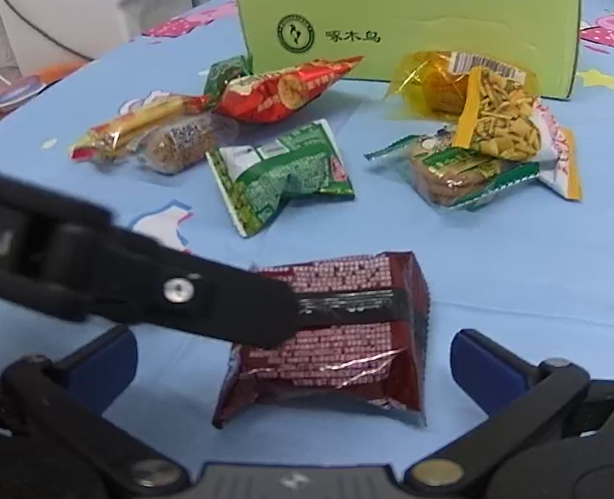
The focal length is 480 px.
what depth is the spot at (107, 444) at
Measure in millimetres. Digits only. 63
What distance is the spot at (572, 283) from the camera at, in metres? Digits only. 0.190
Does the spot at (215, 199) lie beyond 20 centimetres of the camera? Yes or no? yes
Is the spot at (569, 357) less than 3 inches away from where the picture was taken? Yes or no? no
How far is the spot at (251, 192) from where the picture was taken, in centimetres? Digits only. 24.4
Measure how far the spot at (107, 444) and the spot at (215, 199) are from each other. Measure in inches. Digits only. 8.8
